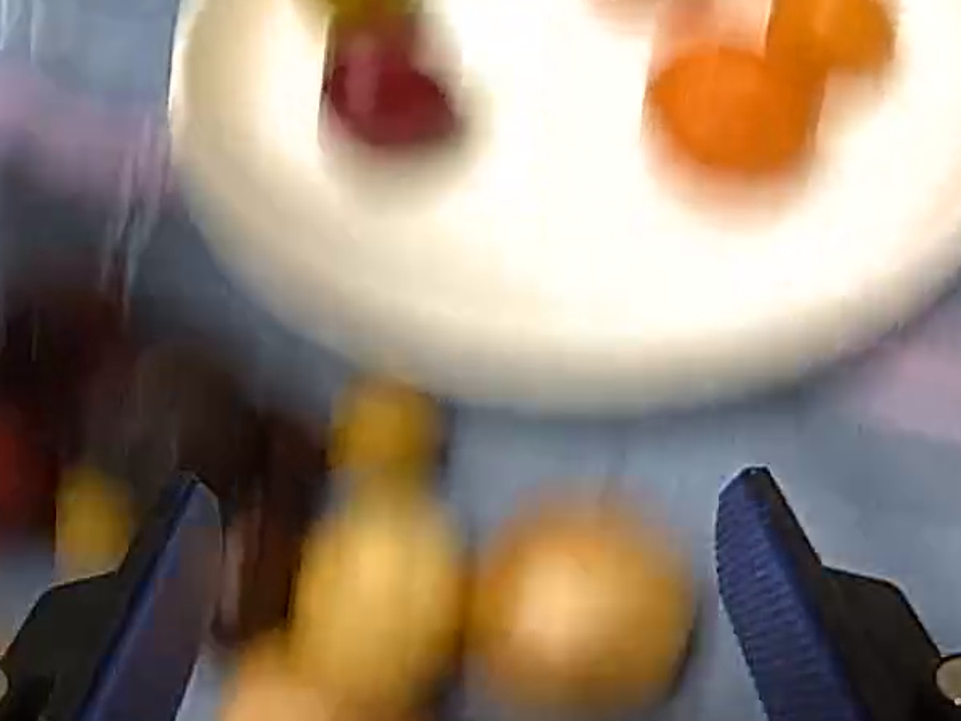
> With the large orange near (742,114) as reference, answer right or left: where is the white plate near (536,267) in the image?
Left.
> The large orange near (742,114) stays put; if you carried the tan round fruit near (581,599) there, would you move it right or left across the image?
Right.
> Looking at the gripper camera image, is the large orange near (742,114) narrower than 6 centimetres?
Yes.
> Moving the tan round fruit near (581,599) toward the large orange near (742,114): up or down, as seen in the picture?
Up.
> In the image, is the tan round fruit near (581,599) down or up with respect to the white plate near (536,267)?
Down.
